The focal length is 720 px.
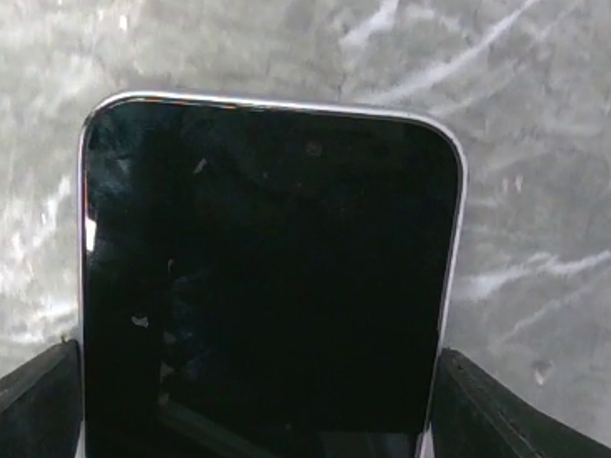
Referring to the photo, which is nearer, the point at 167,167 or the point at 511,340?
the point at 167,167

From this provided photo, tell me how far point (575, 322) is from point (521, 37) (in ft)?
0.200

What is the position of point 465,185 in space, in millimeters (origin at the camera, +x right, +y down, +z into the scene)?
(31, -8, 143)

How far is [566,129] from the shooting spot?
145mm

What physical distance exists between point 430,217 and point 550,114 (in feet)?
0.109

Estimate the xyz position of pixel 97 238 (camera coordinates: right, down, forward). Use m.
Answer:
(-0.040, 0.002, 0.138)

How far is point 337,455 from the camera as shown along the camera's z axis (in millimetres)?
150

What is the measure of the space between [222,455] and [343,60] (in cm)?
8.4

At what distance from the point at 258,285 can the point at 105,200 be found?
0.109 feet

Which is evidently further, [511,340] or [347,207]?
[511,340]

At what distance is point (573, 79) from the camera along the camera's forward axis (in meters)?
0.143

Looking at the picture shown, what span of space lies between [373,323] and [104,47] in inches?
2.88

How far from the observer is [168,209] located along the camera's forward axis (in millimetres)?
135

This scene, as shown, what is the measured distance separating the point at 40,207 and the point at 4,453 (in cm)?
5.6

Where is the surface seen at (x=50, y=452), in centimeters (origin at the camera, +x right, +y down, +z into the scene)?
(-4.4, 3.8, 12.1)

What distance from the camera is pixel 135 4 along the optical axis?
134mm

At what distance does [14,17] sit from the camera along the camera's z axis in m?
0.133

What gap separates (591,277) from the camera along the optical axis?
154mm

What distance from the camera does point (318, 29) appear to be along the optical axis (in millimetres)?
137

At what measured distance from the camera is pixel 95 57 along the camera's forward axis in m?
0.135
